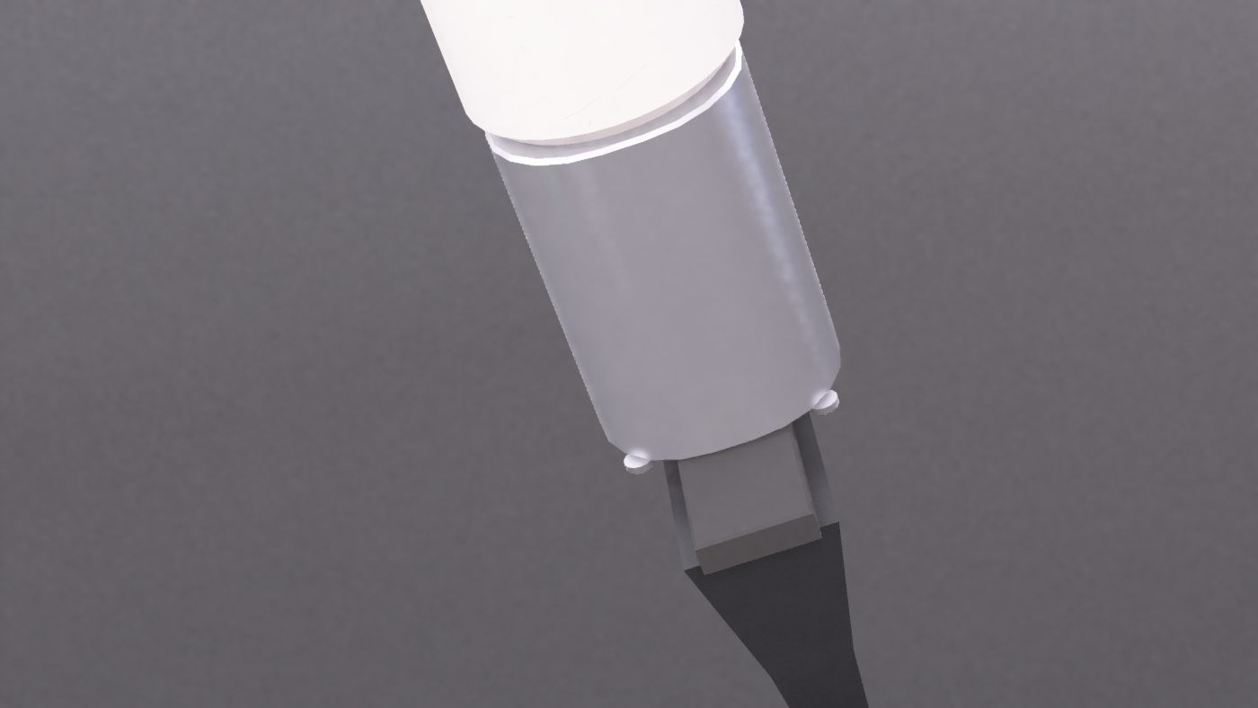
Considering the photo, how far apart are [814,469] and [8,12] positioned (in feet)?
4.906

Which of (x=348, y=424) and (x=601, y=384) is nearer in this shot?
(x=601, y=384)

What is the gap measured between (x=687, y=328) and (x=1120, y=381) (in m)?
0.823

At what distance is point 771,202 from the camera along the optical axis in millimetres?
410

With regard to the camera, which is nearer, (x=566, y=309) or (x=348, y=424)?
(x=566, y=309)

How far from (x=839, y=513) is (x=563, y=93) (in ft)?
2.332

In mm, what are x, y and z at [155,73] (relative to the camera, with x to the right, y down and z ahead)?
(-294, -174, 1686)

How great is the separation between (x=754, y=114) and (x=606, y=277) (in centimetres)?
3.3

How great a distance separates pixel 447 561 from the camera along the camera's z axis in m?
1.053

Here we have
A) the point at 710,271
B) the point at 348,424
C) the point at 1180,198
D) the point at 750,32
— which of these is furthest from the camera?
the point at 750,32

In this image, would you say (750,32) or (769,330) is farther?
(750,32)

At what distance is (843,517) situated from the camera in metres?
1.082

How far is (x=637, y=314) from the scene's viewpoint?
1.344ft

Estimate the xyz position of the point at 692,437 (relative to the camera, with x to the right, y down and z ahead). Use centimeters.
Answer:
(1.0, 1.3, 42.2)

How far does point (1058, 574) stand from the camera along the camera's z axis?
1.033 meters

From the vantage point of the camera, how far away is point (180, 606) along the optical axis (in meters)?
1.022

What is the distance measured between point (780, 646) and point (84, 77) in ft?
4.304

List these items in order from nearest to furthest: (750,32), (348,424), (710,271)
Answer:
(710,271), (348,424), (750,32)

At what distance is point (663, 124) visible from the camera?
394mm

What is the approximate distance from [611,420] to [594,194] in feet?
0.149

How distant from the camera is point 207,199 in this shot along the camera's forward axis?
1459 mm

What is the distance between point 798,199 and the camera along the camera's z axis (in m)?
1.442

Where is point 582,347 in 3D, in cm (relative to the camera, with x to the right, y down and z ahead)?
(-0.7, -0.1, 42.0)
